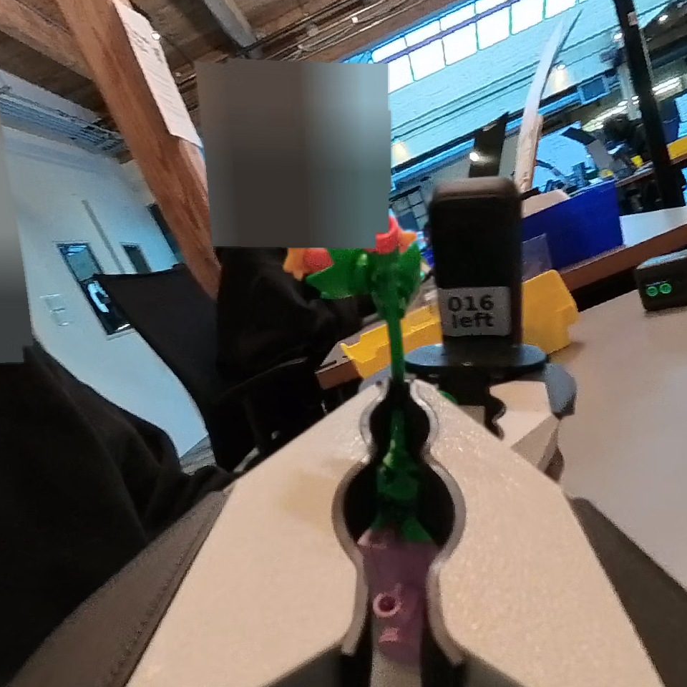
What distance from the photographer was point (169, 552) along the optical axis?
3.25 inches

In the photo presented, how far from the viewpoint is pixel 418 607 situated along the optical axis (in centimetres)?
14.3

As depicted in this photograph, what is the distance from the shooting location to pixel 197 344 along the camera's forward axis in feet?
4.906

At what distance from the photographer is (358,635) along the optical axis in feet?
0.219

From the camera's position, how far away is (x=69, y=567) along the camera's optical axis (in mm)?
362

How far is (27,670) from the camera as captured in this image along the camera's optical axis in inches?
2.61

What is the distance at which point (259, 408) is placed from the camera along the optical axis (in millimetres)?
1269

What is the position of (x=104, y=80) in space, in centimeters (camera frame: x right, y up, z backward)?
(-75.0, 81.0, -212.4)

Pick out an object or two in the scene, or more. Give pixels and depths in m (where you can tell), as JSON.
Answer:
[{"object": "pot", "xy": [395, 596], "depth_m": 0.149}, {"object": "stem", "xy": [395, 343], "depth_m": 0.130}, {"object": "flowers", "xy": [368, 262]}]

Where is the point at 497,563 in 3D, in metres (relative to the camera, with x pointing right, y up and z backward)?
(0.022, -0.032, -0.076)

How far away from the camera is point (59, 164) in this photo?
557.8cm
